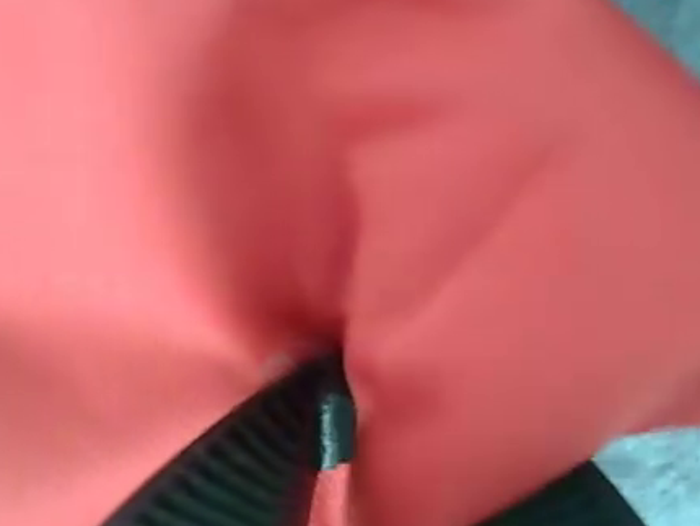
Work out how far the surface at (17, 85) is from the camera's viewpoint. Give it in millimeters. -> 119 millimeters
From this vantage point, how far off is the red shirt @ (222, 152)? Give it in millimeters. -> 118 millimeters
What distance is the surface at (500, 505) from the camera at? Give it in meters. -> 0.10 meters
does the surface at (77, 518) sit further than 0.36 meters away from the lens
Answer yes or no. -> No
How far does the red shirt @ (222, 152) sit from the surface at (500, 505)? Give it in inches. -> 3 inches
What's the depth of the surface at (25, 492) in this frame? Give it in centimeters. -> 15 centimeters
